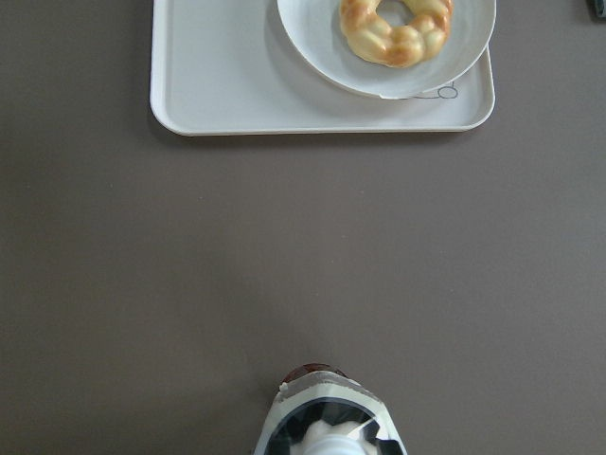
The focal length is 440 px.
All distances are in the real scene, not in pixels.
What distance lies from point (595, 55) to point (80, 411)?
0.56 m

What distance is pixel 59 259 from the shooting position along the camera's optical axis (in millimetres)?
364

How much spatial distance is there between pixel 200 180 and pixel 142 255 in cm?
8.0

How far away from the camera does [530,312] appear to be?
0.38 meters

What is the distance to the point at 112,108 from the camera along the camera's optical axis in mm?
391

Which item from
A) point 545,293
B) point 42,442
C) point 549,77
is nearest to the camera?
point 42,442

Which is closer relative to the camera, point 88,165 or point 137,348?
point 137,348

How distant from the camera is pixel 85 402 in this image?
0.34 meters

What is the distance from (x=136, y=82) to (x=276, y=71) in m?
0.13

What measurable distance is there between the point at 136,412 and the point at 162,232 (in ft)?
0.47

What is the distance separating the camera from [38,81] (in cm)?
39.3

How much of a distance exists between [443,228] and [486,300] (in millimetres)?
70

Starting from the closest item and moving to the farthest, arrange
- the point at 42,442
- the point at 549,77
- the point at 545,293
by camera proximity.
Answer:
the point at 42,442 < the point at 545,293 < the point at 549,77

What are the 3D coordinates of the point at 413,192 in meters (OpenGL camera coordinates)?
(0.097, 0.033, -0.390)

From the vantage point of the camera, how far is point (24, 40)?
400 mm

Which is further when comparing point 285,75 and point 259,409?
point 285,75

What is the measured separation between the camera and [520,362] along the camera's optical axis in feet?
1.20

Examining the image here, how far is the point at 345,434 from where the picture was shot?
190 millimetres

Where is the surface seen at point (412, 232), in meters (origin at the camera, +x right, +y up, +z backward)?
(0.095, -0.002, -0.383)

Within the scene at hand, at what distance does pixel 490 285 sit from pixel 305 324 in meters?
0.16

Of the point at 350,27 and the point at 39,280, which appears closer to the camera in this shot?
the point at 39,280

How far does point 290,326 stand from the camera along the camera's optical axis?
36.2 cm

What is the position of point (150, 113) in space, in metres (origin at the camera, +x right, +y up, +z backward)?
(-0.137, 0.104, -0.392)
